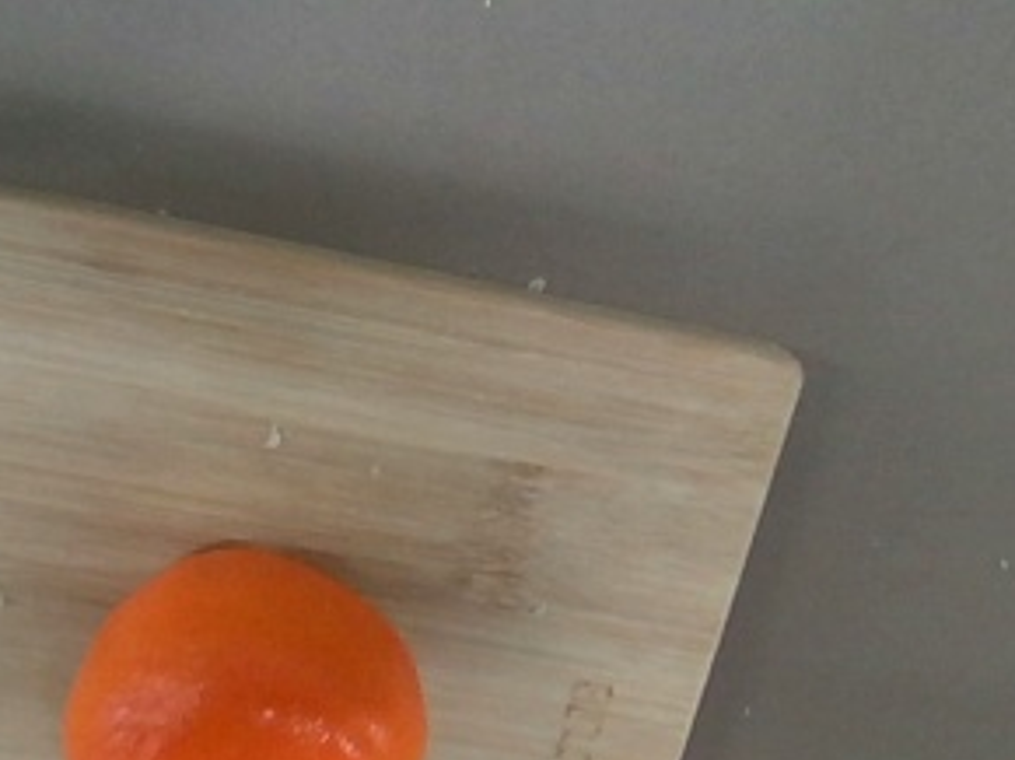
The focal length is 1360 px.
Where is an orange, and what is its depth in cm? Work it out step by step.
Location: (246, 723)
Endpoints: (68, 730), (425, 730)
Apparent size = 425 − 68 = 357 px
Actual size ≈ 7.3 cm
Depth = focal length × actual size ÷ apparent size = 1360 × 7.3 ÷ 357 = 27.8 cm
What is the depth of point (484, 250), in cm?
30.1
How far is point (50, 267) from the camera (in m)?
0.288
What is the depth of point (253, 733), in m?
0.259
